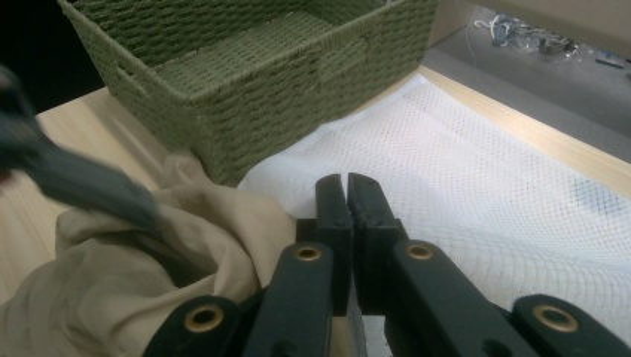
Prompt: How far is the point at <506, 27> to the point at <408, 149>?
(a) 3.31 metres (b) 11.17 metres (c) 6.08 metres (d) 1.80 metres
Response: d

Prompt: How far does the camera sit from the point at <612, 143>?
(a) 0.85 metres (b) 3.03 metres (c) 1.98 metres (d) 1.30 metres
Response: d

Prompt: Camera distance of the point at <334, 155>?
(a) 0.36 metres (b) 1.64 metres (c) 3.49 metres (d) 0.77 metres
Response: a

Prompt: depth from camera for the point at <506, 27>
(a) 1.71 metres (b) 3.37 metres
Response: a

